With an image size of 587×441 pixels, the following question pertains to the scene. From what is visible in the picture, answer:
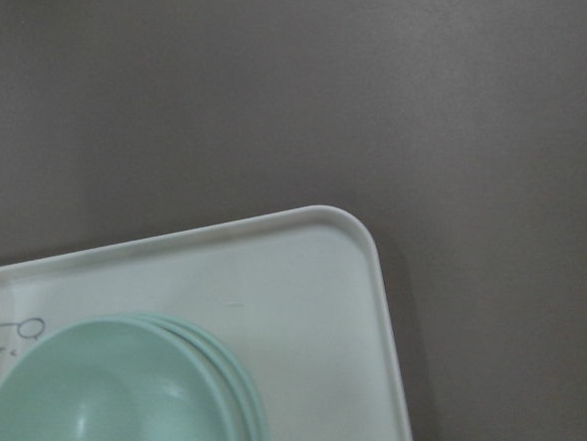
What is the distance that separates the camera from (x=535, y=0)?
27.9 centimetres

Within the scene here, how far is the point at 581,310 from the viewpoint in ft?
0.830

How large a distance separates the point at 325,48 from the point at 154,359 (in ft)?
0.699

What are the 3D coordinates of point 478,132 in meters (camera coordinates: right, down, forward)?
(0.111, -0.053, 0.275)

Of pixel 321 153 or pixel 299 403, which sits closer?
pixel 299 403

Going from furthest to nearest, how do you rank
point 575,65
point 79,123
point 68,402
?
1. point 79,123
2. point 575,65
3. point 68,402

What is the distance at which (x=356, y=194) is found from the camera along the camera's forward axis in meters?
0.282

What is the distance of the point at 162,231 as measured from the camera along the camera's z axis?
0.300 m

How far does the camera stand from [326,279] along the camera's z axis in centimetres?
27.5

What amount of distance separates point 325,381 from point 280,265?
0.233 ft

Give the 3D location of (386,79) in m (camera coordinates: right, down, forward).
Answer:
(0.058, -0.088, 0.289)

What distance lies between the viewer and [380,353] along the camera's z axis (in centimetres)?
26.4

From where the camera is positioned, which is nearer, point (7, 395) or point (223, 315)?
point (7, 395)

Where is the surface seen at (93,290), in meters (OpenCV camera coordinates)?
(-0.127, 0.044, 0.299)

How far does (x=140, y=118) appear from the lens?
31.3cm

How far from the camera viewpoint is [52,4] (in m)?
0.337

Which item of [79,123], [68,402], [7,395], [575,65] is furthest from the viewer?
[79,123]

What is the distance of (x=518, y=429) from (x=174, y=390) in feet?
0.618

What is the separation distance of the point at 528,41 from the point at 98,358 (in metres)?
0.305

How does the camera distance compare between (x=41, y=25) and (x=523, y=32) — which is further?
(x=41, y=25)

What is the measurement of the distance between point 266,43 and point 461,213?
0.543 feet

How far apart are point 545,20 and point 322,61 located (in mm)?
137

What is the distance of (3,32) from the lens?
0.341m
